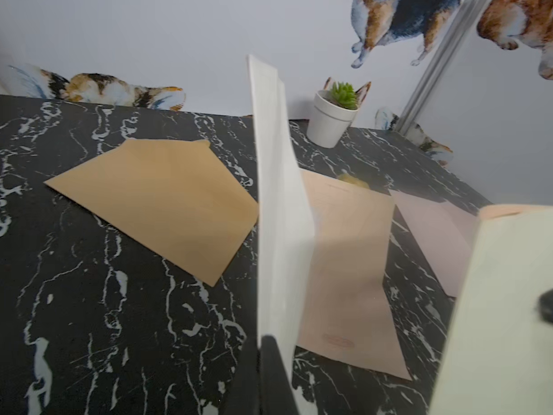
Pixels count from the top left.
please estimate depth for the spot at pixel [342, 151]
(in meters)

0.631 meters from the camera.

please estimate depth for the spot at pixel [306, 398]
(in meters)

0.256 meters from the camera.

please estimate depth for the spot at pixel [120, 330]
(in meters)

0.242 meters from the camera.

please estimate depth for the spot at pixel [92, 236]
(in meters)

0.293 meters from the camera.

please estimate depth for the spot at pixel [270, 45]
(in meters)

0.564 meters from the camera.

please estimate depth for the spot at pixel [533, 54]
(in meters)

0.630 meters from the camera.

